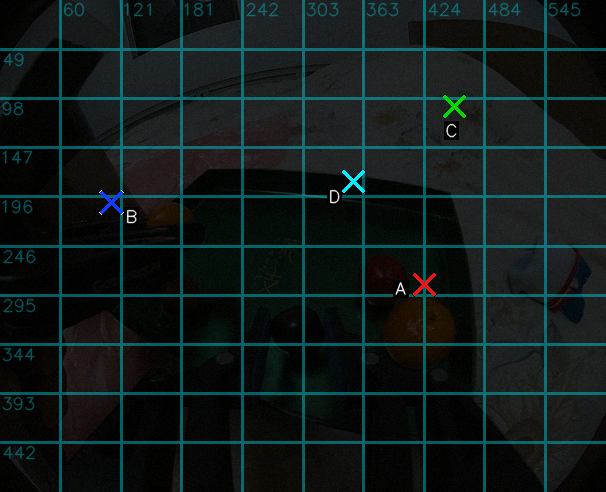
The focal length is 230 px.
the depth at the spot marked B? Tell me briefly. Roughly 195 mm from the viewpoint.
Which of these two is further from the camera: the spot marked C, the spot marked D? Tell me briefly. Probably the spot marked C.
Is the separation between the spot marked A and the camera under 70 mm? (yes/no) no
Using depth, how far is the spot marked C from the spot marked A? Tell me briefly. Approximately 432 mm.
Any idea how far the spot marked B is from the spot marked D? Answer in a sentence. It comes to 269 mm.
